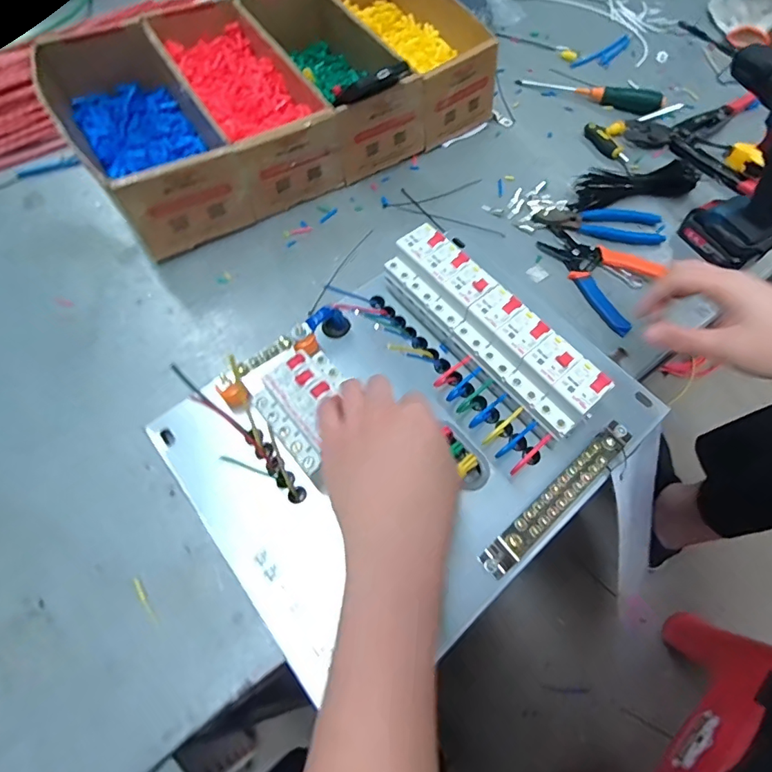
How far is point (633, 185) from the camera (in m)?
0.640
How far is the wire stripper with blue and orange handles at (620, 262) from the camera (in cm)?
58.1
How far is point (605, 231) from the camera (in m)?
0.612
